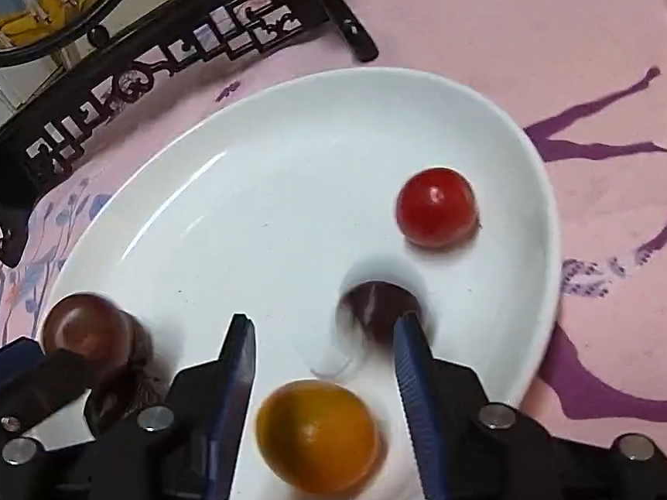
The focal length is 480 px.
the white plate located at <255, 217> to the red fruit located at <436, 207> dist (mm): 112
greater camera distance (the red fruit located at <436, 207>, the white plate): white plate
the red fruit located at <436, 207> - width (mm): 31
